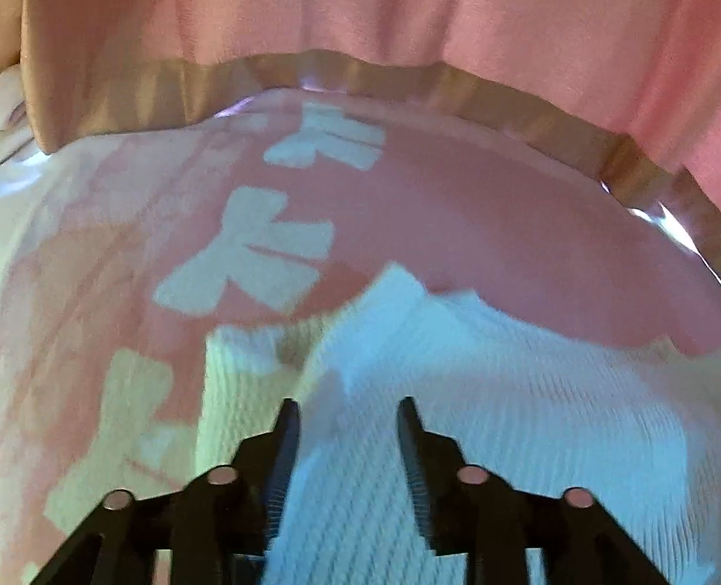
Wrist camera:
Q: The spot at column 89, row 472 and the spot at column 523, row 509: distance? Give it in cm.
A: 19.0 cm
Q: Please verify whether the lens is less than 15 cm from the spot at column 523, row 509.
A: Yes
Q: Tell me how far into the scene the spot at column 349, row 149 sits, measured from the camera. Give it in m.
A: 0.300 m
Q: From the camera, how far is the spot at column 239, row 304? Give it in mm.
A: 199 mm
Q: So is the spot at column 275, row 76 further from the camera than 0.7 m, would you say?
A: No
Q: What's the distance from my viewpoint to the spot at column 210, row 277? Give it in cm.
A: 20.6 cm
